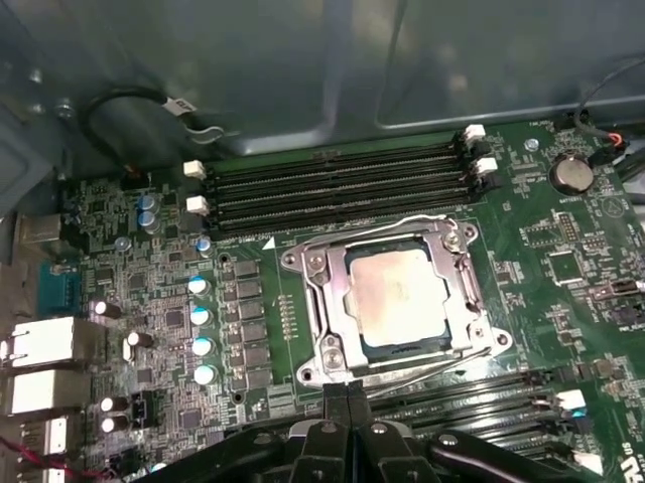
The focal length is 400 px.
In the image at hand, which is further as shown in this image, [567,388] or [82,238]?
[82,238]

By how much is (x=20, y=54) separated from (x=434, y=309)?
191 millimetres

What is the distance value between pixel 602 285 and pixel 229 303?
0.615 feet

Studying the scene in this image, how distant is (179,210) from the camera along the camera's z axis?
207 mm

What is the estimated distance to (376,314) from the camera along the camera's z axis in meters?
0.18

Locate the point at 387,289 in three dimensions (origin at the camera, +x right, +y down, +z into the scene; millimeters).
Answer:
(32, 21, 189)

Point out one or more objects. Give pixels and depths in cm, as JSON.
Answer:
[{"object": "cpu cover", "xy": [334, 323], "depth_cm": 18.5}]

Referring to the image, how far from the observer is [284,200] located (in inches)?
8.16

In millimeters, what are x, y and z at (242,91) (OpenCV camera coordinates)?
(-35, -69, 179)

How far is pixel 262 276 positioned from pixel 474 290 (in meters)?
0.10

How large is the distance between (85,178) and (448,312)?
20.0 centimetres

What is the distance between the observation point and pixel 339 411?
13.0 centimetres

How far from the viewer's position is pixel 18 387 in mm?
151

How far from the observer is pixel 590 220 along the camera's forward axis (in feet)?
0.70

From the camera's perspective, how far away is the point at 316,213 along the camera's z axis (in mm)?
206

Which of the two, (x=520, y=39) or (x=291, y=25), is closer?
(x=291, y=25)

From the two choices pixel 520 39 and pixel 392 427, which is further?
pixel 520 39

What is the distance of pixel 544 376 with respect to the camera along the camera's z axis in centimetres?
17.7
